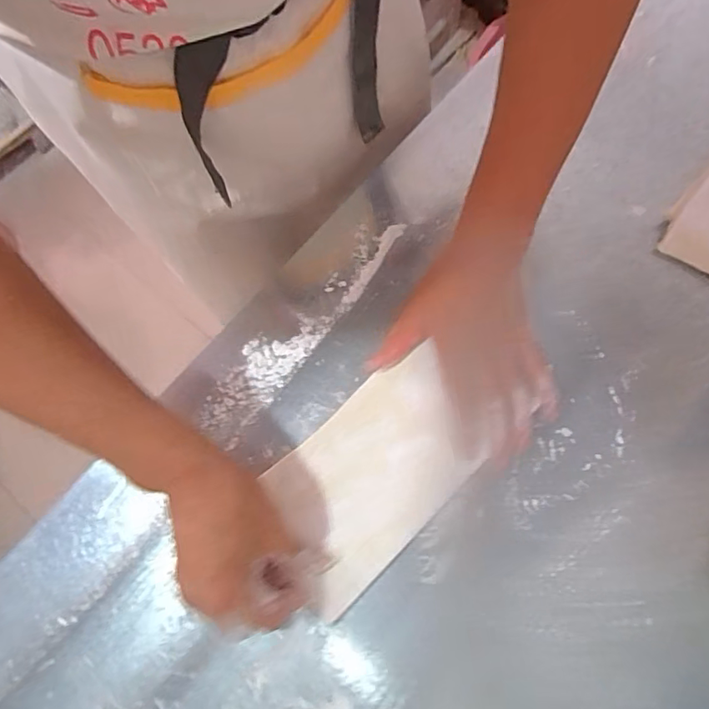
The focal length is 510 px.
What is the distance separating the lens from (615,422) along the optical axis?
1.445 ft

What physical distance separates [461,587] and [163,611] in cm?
25.0

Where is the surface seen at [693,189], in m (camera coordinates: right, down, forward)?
(0.331, -0.160, 0.487)

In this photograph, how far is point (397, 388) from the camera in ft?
1.494

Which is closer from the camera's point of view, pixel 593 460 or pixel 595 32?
pixel 595 32

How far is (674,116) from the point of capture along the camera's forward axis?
0.541m

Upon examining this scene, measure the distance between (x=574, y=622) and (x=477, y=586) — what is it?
0.272 ft

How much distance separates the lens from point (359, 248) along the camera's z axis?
1.710 feet

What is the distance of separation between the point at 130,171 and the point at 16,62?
4.30 inches

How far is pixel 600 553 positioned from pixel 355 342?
28.1cm

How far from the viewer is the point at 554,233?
50.2cm

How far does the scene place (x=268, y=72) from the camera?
40.5 centimetres

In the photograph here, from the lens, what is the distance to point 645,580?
40.2cm

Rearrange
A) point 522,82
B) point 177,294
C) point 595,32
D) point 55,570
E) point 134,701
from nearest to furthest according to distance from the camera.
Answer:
point 595,32
point 522,82
point 134,701
point 55,570
point 177,294

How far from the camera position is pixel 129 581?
445 millimetres

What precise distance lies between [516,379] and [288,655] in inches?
11.53

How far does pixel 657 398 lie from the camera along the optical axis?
0.444 meters

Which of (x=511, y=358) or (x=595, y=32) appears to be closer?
(x=595, y=32)

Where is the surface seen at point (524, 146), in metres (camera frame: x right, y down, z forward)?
(0.128, -0.156, 0.385)

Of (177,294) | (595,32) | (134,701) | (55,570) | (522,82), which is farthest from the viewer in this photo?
(177,294)

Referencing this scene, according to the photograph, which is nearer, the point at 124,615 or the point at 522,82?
the point at 522,82

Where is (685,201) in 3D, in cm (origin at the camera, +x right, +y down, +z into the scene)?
(32.3, -14.9, 48.7)

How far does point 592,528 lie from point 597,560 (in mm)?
25
